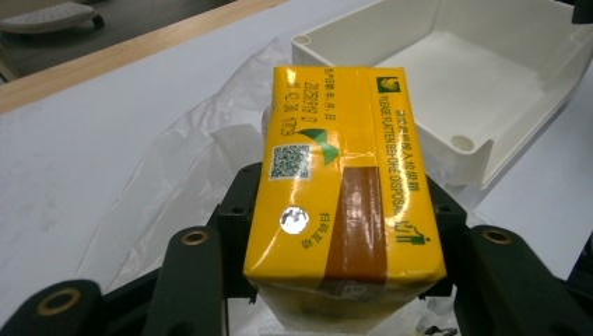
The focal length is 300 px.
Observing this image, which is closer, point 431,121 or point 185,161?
point 185,161

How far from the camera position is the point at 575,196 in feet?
0.914

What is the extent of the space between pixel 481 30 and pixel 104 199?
0.499 meters

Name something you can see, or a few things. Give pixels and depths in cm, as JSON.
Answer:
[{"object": "QR code", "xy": [291, 163], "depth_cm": 7.8}, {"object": "crumpled bag", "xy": [174, 156], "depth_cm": 29.9}]

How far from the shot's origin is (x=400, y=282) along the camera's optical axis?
63mm

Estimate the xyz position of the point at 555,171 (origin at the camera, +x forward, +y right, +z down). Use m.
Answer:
(0.296, 0.255, 0.003)

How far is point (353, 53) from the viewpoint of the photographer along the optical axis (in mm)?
358

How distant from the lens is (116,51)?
44.5cm

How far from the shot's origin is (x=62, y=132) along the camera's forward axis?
1.059ft

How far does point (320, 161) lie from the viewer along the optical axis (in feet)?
0.255

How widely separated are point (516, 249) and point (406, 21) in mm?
402

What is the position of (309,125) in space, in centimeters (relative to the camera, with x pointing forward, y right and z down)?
(8.4, 0.4, -1.2)

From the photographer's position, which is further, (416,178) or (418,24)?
(418,24)

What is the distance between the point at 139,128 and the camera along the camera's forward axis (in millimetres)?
327

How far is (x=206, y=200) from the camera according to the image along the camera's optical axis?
0.872ft

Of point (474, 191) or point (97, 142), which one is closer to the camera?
point (474, 191)

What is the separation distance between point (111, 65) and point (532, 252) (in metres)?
0.496

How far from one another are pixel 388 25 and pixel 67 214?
15.60 inches
